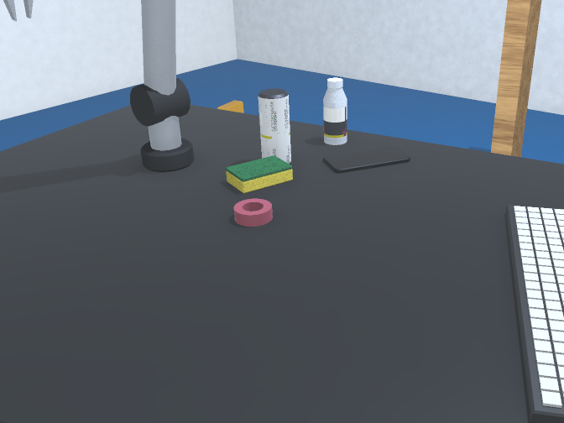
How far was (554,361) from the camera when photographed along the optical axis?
0.59 meters

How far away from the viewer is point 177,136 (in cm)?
112.7

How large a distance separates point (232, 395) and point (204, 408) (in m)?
0.03

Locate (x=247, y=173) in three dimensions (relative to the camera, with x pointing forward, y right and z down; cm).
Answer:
(103.0, -5.8, -6.4)

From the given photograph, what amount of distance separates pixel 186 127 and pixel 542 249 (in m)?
0.82

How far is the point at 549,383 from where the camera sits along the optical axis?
0.56 m

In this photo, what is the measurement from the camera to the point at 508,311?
0.69 meters

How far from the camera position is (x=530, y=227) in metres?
0.84

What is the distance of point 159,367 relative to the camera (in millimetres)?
644

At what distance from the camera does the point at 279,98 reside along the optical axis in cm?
106.0

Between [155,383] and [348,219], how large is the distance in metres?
0.41

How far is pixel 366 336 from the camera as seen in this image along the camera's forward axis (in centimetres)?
67.0

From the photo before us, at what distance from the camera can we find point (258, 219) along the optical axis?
91.2 cm

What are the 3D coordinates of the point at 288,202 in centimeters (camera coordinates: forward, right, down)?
(98.4, 1.0, -1.4)

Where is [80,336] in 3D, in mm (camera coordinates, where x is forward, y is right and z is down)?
(697, -223, 139)

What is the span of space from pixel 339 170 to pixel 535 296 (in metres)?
0.47
